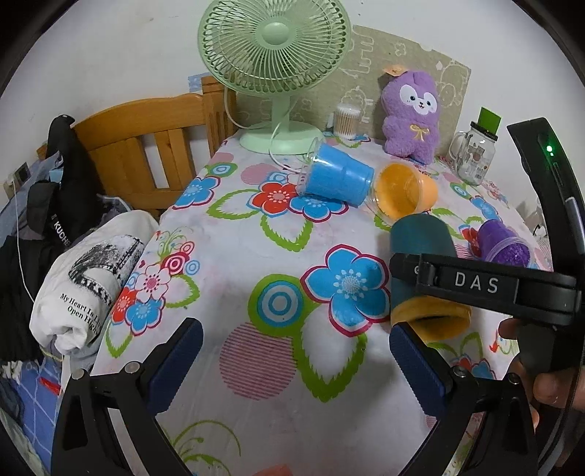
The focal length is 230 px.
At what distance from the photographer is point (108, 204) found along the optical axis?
573 millimetres

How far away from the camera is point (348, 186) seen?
24.6 cm

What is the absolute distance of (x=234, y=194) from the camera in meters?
0.281

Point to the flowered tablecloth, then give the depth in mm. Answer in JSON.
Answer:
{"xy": [255, 264], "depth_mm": 208}

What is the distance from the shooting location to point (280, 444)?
0.110 m

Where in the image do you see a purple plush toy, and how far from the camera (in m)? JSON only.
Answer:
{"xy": [411, 113], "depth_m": 0.343}

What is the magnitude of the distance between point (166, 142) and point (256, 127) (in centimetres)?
27.2

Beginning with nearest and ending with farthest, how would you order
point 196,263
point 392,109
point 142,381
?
point 142,381, point 196,263, point 392,109

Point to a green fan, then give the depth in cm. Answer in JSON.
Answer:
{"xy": [274, 66], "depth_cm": 22.6}

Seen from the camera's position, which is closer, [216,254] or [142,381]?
[142,381]

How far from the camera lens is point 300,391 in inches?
5.39

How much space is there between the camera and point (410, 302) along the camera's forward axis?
0.436 feet

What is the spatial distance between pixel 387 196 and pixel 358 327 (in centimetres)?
17.9

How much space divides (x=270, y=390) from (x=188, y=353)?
7.4 cm

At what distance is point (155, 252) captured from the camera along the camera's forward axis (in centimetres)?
21.0

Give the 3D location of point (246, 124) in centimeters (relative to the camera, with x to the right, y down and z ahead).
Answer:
(-11.9, -32.1, 47.7)

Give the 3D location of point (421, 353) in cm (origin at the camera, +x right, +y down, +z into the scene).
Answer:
(5.2, 4.0, 7.6)

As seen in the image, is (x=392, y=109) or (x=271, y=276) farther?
(x=392, y=109)

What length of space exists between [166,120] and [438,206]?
623mm

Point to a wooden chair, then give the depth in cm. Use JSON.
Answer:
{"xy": [146, 146], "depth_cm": 49.5}

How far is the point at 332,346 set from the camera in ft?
0.525
